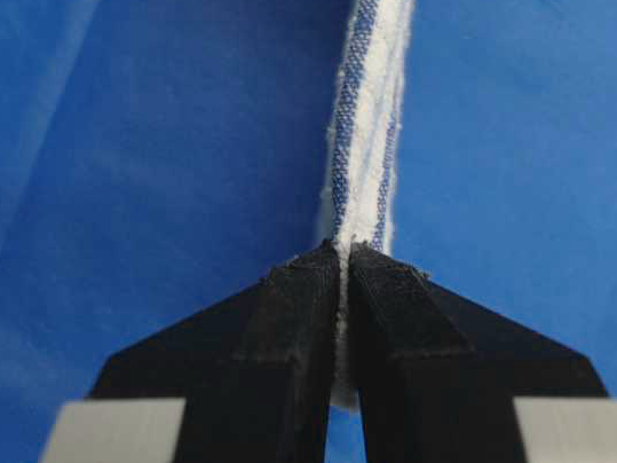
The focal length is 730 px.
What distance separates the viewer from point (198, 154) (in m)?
0.294

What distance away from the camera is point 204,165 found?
29.3cm

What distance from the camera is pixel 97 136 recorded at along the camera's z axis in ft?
0.963

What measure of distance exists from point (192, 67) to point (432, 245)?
122 mm

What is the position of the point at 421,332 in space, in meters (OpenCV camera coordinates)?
(0.014, 0.013, 0.092)

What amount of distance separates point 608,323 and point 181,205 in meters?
0.176

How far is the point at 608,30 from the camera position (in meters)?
0.314

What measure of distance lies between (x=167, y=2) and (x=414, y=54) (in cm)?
10.6

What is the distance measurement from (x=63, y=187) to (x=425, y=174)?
14.5 cm

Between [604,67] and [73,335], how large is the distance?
0.803 ft

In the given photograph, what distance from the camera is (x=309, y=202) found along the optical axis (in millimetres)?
292

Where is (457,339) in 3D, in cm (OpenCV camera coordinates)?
(1.8, 1.3, 8.9)

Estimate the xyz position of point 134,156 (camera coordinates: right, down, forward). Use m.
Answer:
(-0.070, -0.030, 0.292)

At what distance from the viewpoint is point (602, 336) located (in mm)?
287

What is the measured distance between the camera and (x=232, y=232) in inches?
11.33

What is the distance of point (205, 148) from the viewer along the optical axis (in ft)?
0.966

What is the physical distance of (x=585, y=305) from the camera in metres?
0.290

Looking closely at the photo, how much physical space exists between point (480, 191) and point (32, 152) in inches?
7.13
